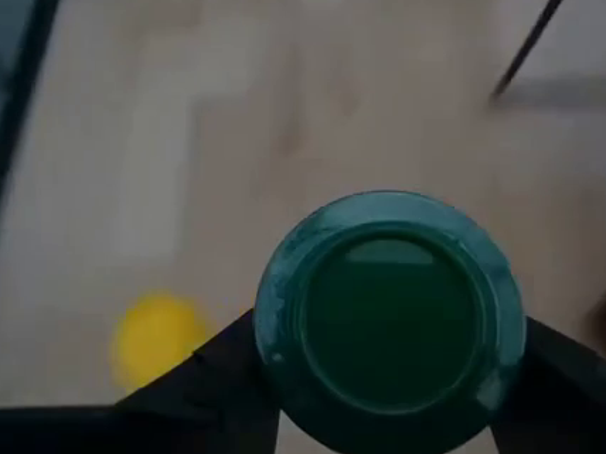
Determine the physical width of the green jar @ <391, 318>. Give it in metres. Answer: 0.043 metres
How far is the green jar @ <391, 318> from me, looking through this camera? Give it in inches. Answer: 2.9 inches
